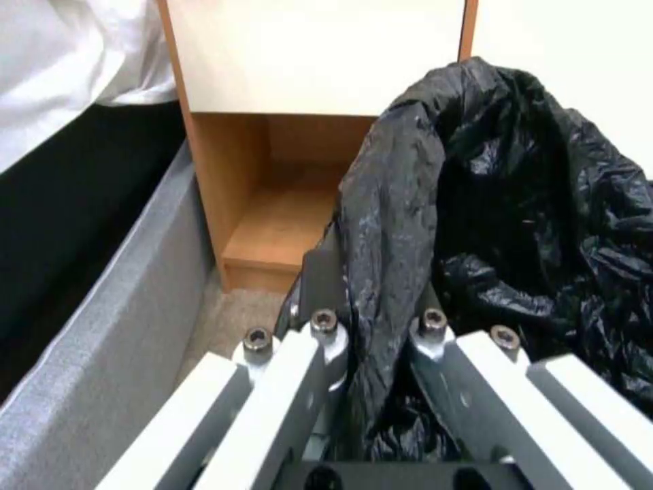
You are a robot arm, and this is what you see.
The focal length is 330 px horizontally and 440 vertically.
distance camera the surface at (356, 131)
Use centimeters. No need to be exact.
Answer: 78
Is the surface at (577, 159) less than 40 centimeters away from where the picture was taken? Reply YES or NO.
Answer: YES
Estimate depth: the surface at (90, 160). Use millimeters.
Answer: 403
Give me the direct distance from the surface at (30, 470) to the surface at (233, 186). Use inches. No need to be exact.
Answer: 17
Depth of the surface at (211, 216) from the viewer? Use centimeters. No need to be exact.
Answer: 58
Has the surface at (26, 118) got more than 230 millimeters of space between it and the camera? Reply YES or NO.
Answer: YES
